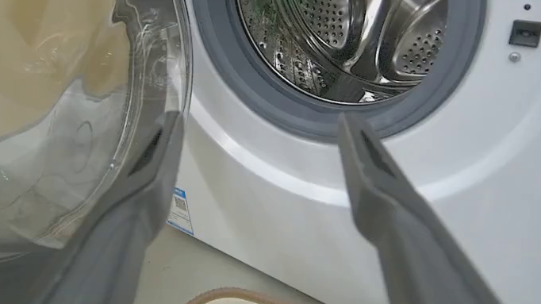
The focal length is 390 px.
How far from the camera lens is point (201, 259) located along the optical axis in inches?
29.58

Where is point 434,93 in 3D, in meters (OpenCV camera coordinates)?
(0.163, -0.059, 0.390)

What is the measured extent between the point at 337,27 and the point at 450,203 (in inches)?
19.11

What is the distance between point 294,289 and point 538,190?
414 mm

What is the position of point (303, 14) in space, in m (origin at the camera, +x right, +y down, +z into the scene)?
(0.073, -0.301, 0.828)

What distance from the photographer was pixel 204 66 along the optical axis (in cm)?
53.2

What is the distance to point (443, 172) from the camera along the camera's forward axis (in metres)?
0.428

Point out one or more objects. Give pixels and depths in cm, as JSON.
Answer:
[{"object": "washing machine", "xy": [460, 175], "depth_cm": 41.7}]

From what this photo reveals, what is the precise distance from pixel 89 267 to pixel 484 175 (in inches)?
15.82

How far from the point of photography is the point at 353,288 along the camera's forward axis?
1.905 feet

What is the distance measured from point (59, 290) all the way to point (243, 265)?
0.688m

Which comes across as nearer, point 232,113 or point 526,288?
point 526,288

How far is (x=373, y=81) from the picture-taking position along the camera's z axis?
0.806m

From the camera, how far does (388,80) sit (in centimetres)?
78.1

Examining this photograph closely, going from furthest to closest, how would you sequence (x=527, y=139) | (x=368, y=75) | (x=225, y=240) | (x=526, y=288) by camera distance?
(x=368, y=75) → (x=225, y=240) → (x=526, y=288) → (x=527, y=139)

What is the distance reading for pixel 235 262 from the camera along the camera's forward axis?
736 mm

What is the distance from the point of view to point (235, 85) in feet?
1.723

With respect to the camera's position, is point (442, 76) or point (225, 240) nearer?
point (442, 76)
